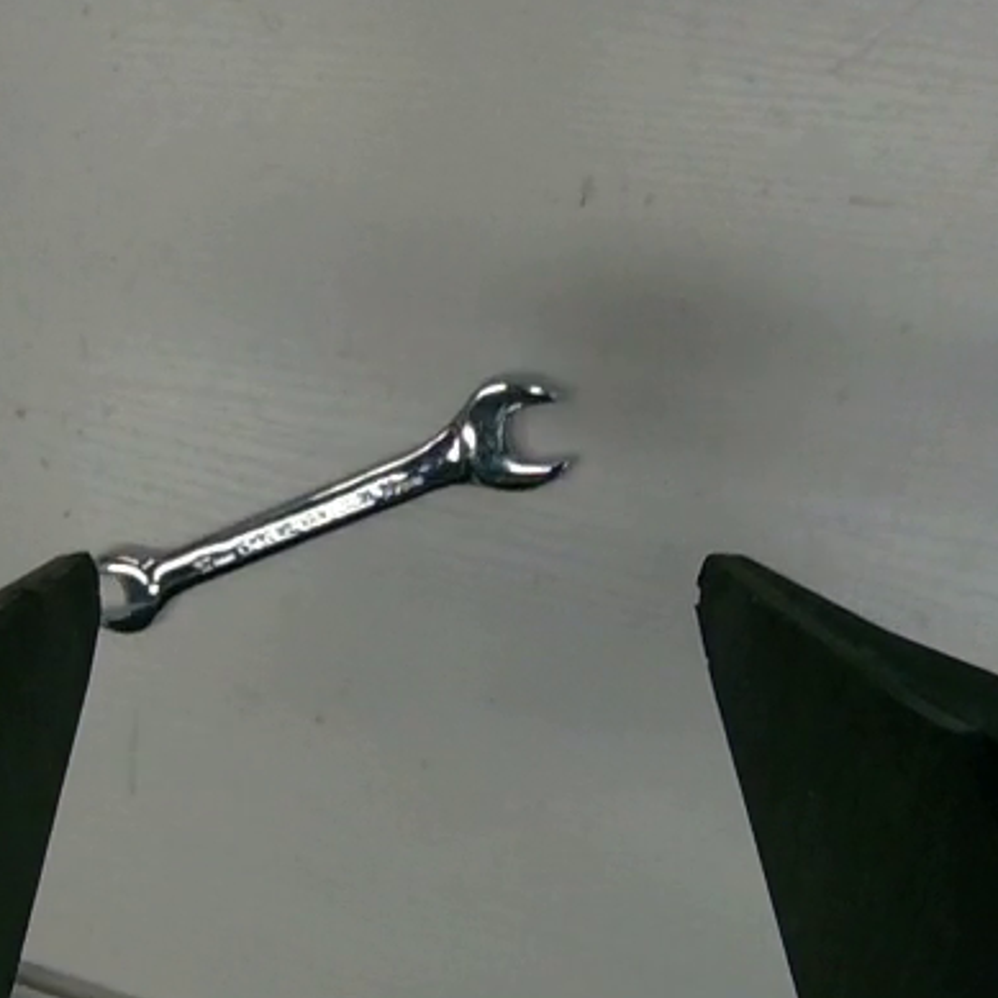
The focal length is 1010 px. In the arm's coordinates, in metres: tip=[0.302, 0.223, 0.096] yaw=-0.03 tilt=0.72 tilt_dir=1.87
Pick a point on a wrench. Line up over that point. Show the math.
Wrench: at (468, 452)
Spot straight below the gripper: (520, 451)
Offset right in the picture ≈ -0.014 m
Offset up in the picture ≈ -0.001 m
Picture right, in the arm's axes = (cos(yaw), sin(yaw)) = (cos(-0.03), sin(-0.03)) = (1.000, -0.030)
Picture up, in the arm's axes = (-sin(yaw), cos(yaw)) = (0.030, 1.000)
Move = offset right × picture right + offset up × picture up = -0.014 × (1.000, -0.030) + (-0.001) × (0.030, 1.000) = (-0.014, -0.001) m
Target = tip + move = (0.302, 0.223) + (-0.014, -0.001) = (0.288, 0.222) m
Length of the move = √((-0.014)² + (-0.001)²) = 0.014 m
Lined up to begin with (within 0.02 m)? 0.014 < 0.02, so yes
